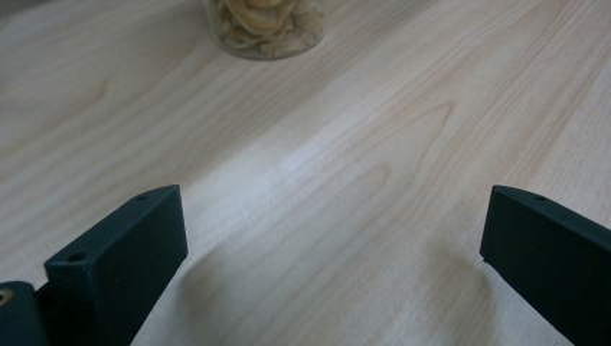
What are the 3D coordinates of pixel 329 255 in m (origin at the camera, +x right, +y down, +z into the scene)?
(0.008, 0.029, 0.109)

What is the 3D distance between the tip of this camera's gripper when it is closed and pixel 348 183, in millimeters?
17

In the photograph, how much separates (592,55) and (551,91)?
0.164 feet

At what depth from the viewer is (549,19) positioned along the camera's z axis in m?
0.204

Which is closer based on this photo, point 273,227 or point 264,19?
point 273,227

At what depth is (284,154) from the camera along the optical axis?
137 mm

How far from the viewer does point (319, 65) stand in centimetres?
17.6

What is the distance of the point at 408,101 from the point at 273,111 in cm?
6.8

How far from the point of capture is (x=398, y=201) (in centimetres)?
12.3

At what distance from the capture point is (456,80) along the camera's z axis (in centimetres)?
16.8

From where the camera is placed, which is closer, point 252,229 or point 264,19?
point 252,229

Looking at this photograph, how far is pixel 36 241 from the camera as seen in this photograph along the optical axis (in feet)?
0.369

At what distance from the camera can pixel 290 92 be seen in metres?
0.162

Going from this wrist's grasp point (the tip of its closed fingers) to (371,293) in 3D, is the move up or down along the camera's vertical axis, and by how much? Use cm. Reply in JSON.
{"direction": "down", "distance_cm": 3.2}

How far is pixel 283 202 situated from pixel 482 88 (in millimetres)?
123

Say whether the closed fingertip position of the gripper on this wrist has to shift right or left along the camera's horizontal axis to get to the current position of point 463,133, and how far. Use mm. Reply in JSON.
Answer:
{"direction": "right", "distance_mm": 63}

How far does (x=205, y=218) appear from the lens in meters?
0.118

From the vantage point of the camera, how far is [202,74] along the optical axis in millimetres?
171

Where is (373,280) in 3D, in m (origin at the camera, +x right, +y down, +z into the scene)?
(0.023, 0.036, 0.104)

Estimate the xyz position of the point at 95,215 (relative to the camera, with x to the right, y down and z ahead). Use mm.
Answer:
(-80, 16, 119)

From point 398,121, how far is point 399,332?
0.092 metres

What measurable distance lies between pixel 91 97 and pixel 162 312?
0.399ft

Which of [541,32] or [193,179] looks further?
[541,32]

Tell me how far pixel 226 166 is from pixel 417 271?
0.084 meters

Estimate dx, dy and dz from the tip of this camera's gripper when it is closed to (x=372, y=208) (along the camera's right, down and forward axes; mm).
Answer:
(16, 6, 8)
